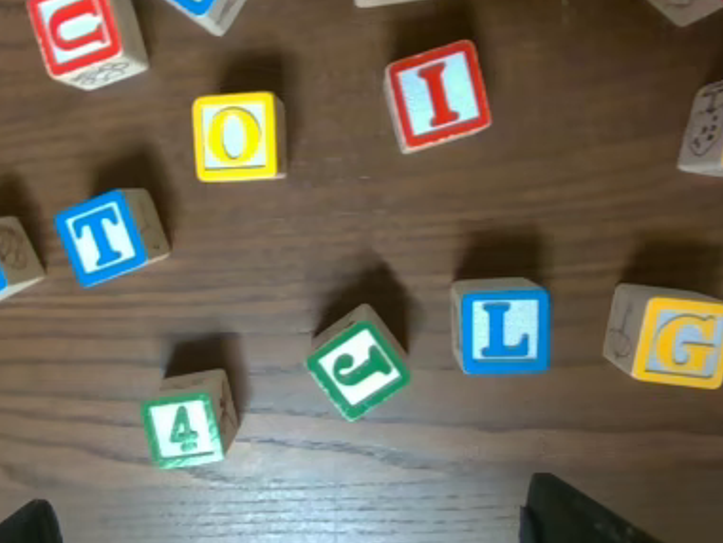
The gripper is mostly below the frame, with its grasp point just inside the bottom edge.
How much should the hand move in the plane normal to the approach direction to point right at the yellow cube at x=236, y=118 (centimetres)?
left by 1.5 centimetres and up by 4.3 centimetres

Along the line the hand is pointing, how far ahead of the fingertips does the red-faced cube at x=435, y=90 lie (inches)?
5.9 inches

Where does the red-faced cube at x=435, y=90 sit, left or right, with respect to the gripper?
right

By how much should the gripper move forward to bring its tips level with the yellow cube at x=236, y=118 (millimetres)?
157 millimetres

